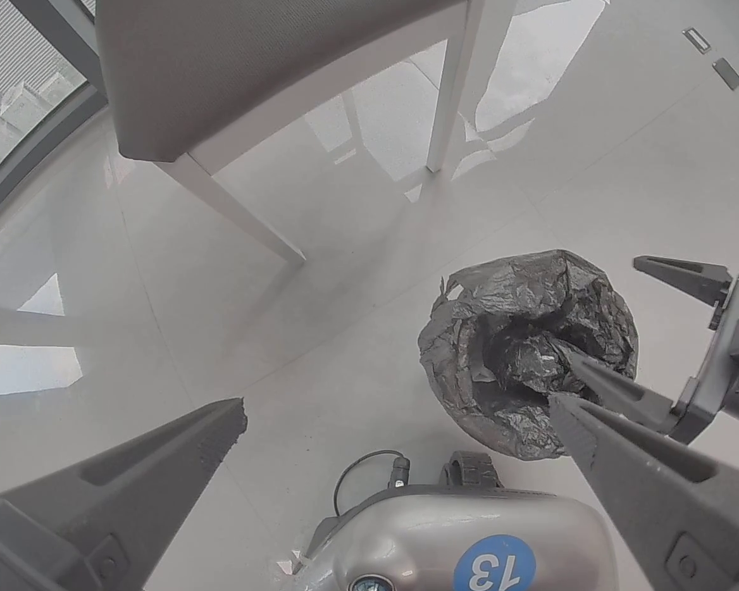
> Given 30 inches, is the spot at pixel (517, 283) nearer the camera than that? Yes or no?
Yes.
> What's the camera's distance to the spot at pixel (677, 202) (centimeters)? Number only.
57.9
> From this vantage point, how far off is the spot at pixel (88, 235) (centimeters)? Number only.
66.3
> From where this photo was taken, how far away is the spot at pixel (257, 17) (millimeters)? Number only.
181
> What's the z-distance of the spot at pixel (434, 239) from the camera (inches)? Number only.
24.1
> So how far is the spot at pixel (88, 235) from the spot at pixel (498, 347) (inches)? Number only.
36.5
